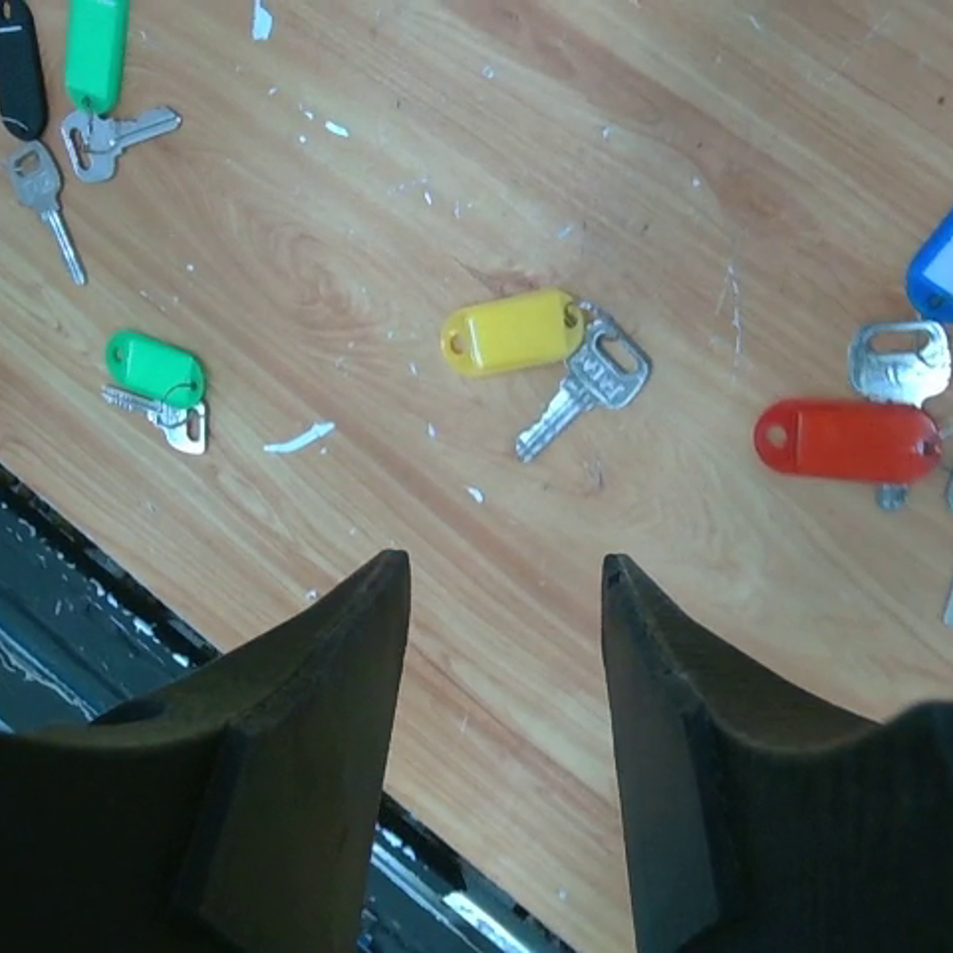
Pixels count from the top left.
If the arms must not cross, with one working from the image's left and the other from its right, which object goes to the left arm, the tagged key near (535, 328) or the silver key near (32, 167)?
the silver key

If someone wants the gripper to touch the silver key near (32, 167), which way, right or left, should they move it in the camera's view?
left

